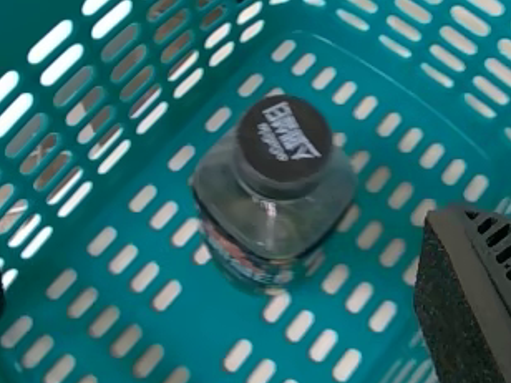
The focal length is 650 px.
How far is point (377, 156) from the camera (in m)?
0.435
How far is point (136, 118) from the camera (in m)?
0.384
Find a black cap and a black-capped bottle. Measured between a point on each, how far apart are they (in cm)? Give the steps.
Black cap: at (282, 135), depth ≈ 25.3 cm
Black-capped bottle: at (272, 184), depth ≈ 24.7 cm
Difference in the image plane ≈ 2.0 cm
Depth difference = 25.3 - 24.7 = 0.6 cm
Straight-line distance = √(difference in the image plane² + depth difference²) = √(2.0² + 0.6²) = 2.1 cm
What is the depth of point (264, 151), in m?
0.250
